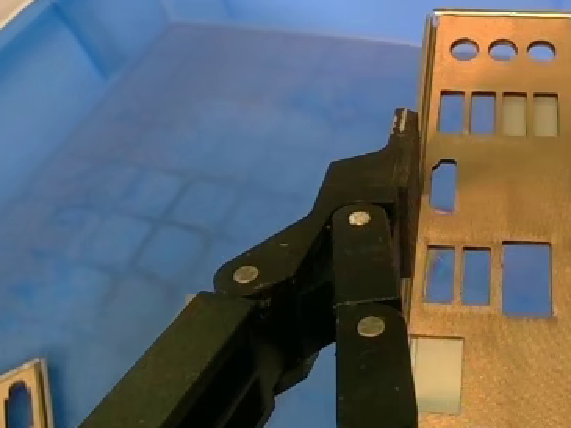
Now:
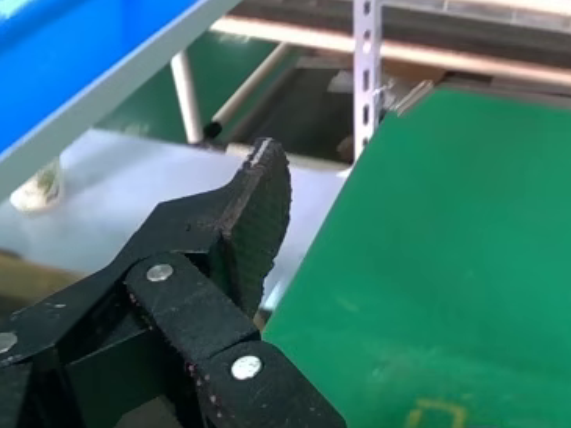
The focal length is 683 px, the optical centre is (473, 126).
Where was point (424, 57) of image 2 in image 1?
out of view
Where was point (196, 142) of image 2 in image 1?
hidden
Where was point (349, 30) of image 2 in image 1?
out of view
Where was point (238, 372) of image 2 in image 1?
on the gripper
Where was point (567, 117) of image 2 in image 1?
out of view
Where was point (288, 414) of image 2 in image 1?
on the gripper
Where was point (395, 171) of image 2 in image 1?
out of view
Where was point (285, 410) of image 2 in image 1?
on the gripper
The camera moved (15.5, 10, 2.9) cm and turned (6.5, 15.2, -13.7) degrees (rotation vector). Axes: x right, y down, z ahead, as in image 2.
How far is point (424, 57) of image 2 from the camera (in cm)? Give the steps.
In image 1: out of view, so can't triangulate
Estimated depth: about 103.5 cm
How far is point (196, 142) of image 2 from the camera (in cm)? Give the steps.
In image 1: hidden, so can't triangulate
Estimated depth: about 128.7 cm
